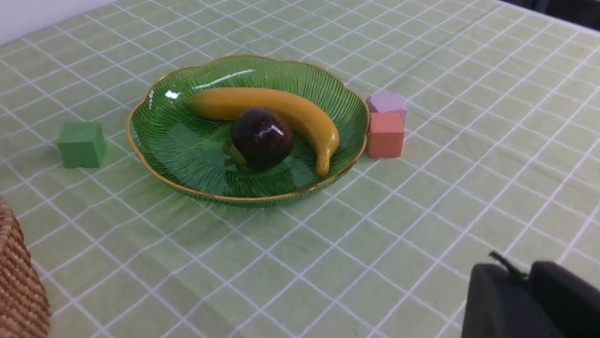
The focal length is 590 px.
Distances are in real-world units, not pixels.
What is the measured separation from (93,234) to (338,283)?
0.218 meters

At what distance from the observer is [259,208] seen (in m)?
0.543

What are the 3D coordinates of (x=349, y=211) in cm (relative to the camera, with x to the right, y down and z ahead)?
(4.5, 3.9, 54.2)

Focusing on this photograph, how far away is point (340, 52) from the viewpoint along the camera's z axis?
0.747 m

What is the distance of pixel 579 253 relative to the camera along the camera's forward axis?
50.9cm

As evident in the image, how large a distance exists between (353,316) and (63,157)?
317 mm

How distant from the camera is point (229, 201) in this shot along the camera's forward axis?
51.2cm

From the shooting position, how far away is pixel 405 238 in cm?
51.9

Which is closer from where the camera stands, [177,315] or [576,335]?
[576,335]

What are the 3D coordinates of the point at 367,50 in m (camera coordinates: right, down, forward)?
(0.086, -0.153, 0.756)

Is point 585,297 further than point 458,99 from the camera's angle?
No

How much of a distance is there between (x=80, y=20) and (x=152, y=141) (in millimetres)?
321

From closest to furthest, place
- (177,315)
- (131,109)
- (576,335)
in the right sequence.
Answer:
(576,335) → (177,315) → (131,109)

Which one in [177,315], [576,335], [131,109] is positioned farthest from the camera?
[131,109]

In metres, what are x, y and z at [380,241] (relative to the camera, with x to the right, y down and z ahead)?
(0.070, 0.063, 0.516)

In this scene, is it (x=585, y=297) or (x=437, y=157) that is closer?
(x=585, y=297)

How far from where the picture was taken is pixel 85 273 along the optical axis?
484mm

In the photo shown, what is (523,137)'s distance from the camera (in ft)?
2.061

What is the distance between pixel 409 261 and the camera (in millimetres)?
499

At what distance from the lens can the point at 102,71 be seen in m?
0.708

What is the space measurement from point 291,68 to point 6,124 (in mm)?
310

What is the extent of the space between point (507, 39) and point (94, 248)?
1.923 feet

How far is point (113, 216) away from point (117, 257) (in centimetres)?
4.8
